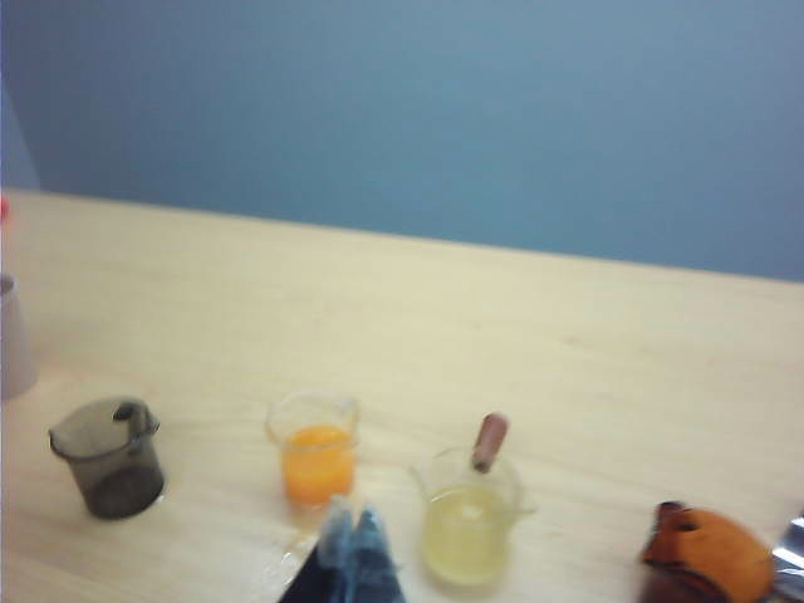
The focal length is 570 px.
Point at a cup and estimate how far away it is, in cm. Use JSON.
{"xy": [310, 426], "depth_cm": 40.8}
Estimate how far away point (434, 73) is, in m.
1.094
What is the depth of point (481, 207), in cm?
116.8
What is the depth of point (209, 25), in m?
1.196
